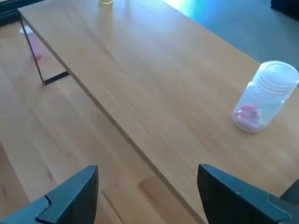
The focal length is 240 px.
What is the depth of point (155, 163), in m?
0.209
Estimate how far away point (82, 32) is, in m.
0.319
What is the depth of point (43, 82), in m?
0.464
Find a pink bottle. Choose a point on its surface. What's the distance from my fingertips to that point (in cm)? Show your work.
Where the fingertips would meet: pixel (153, 173), depth ~ 10.9 cm
Pink bottle: pixel (264, 96), depth ~ 20.1 cm
Ahead = object depth - fingertip depth = 20.1 - 10.9 = 9.2 cm
Right of the fingertips ~ 10.3 cm
Down from the fingertips ~ -5.0 cm
Straight-line distance = sqrt(ahead**2 + right**2 + down**2) = sqrt(9.2**2 + 10.3**2 + (-5.0)**2) = 14.7 cm
